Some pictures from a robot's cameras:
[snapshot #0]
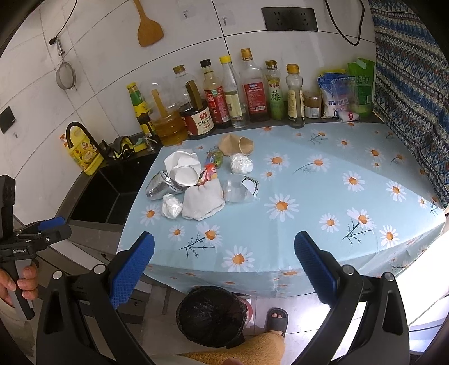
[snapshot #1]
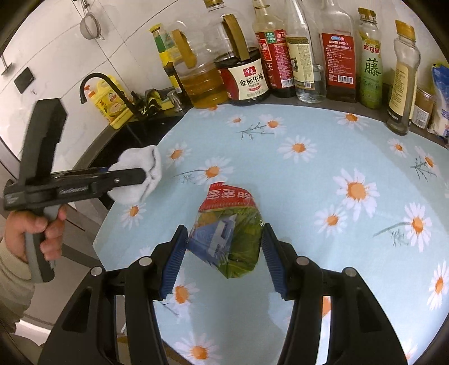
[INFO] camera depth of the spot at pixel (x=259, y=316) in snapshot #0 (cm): 81.6
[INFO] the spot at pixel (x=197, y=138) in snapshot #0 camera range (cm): 57.5
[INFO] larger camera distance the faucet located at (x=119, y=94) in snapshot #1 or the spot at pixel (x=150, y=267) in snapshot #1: faucet located at (x=119, y=94) in snapshot #1
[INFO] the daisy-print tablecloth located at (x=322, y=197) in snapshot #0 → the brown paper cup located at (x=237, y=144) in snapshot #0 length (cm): 23.2
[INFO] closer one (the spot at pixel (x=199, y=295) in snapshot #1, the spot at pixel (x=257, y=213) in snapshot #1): spot at pixel (x=257, y=213) in snapshot #1
